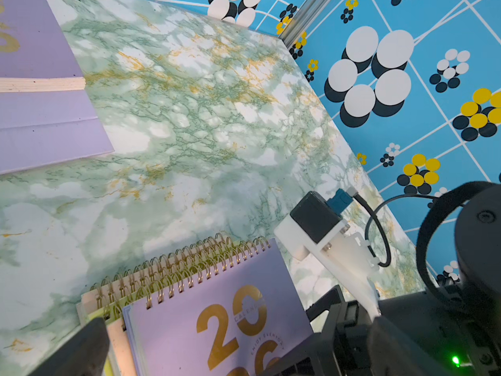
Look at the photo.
### What left/right and up/down correction puts the peach-beige calendar at (128, 364) dead ahead of the jaws? In m, please.
The offset is 0.065 meters to the left and 0.081 meters down.

### How far must I push the gripper forward so the fingertips line up with the peach-beige calendar at (128, 364)? In m, please.
Looks like 0.036 meters.

